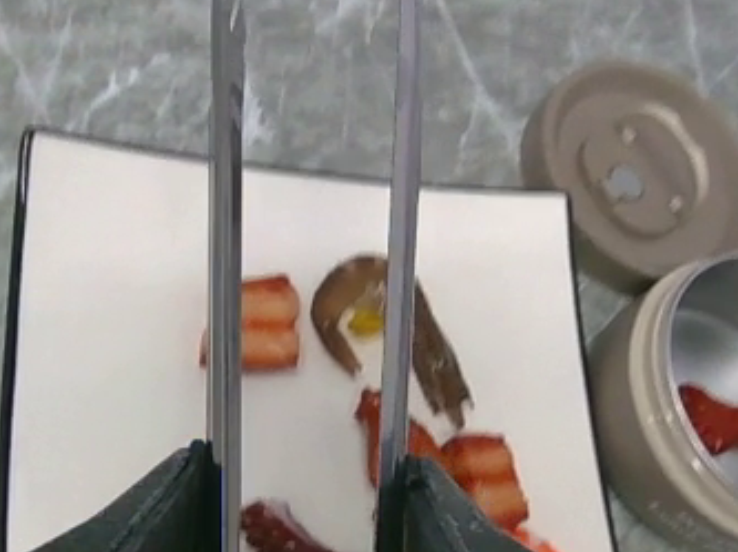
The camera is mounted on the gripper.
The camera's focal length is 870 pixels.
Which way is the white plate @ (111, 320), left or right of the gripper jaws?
left
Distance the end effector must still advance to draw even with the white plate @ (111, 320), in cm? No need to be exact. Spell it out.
twelve centimetres
